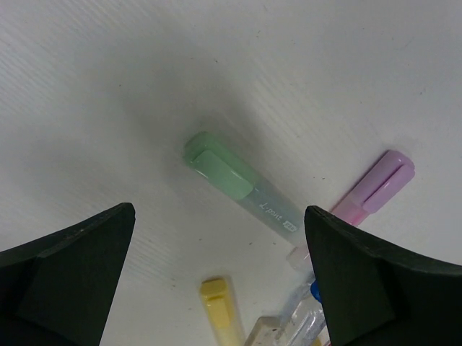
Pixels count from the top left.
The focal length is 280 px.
The vertical direction in the picture that takes the yellow highlighter at 215,293 to the green highlighter at 207,156 is up.
Looking at the pink highlighter at 393,171, you'd find the gripper off to the left in this shot.
From the camera's view, relative to the pink highlighter at 393,171, the green highlighter at 207,156 is on the left.
With the pink highlighter at 393,171 as the reference, the yellow highlighter at 215,293 lies to the left in the picture.
Vertical direction in the photo, the pink highlighter at 393,171 to the yellow highlighter at 215,293: down.
